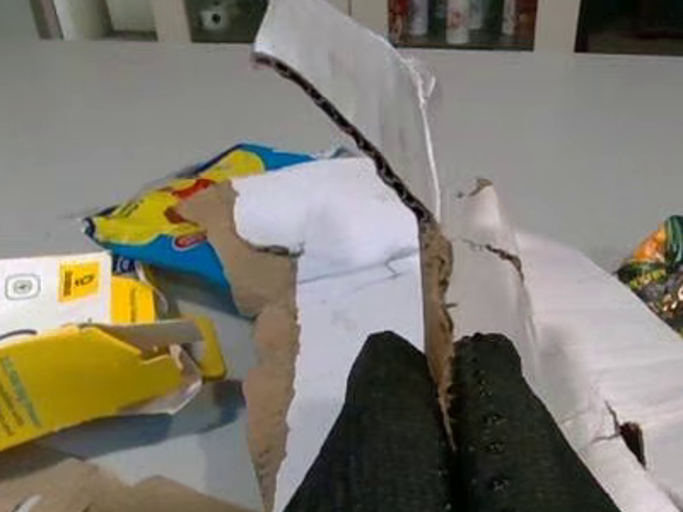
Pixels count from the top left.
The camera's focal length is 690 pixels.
> Check whether the distance from the camera to point 157,403 exceeds 50 cm. Return JSON.
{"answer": false}
> Give me the range from the camera to point 303,268. I need it in cm. Return JSON.
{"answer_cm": 25.6}
> what depth is point 270,412 at
I need it in cm. Return JSON.
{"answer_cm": 20.0}
> Tell me how far it is between point 270,412 and point 157,403. I need it in cm. Return JSON.
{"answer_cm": 4.8}
> If you measured straight from point 576,389 to point 173,384 with a ruler, what would you get (cm)? Return JSON.
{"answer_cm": 12.7}
> Quick one: how much further out is point 11,267 than point 659,403 (cm)? Return JSON.
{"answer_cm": 8.8}
> Distance from camera to point 173,384: does it exceed 30 cm? Return JSON.
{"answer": false}
> Now find how far point 659,403 is from point 303,268. I need it in cm. Return JSON.
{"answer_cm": 13.0}
